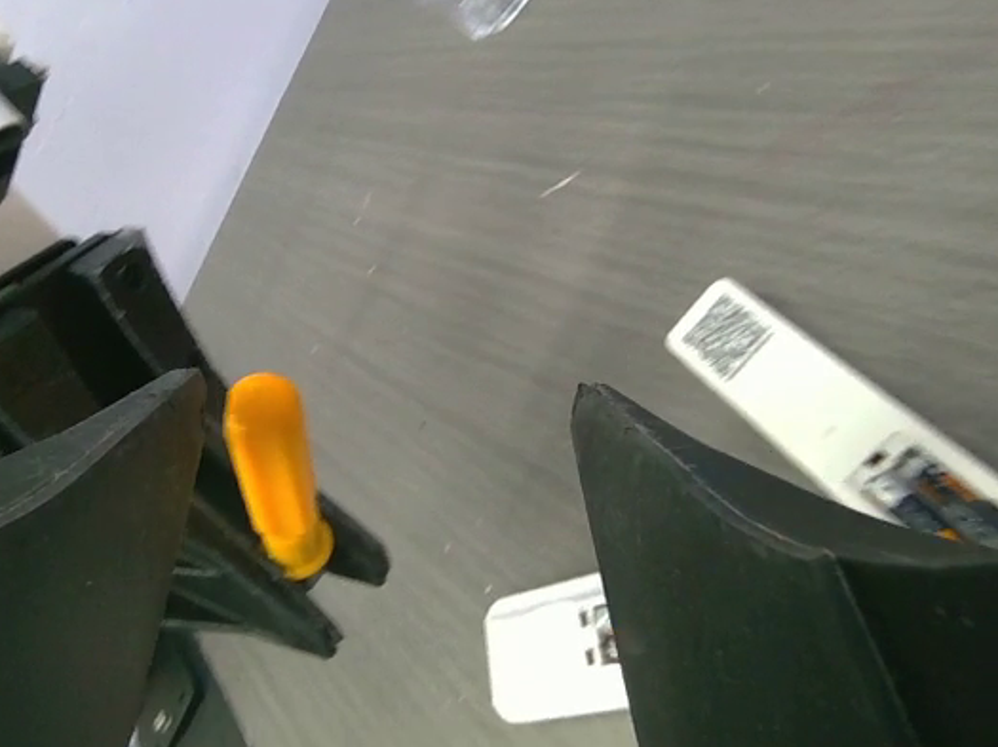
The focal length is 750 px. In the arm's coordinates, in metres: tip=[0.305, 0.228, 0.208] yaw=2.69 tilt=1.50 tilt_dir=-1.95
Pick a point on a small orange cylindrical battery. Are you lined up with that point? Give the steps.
Small orange cylindrical battery: at (265, 413)
Going straight down, the gripper lands at: (788, 564)
Offset right in the picture ≈ -0.022 m
Offset up in the picture ≈ -0.002 m
Picture right, in the arm's axes = (cos(yaw), sin(yaw)) = (cos(2.69), sin(2.69)) = (-0.900, 0.436)
Picture up, in the arm's axes = (-sin(yaw), cos(yaw)) = (-0.436, -0.900)
Move = offset right * picture right + offset up * picture up = -0.022 * (-0.900, 0.436) + (-0.002) * (-0.436, -0.900) = (0.021, -0.008) m
Target = tip + move = (0.305, 0.228) + (0.021, -0.008) = (0.326, 0.220) m
Distance to move = sqrt(0.021^2 + (-0.008)^2) = 0.022 m
Lined up (within 0.02 m)? 0.022 >= 0.02, so no
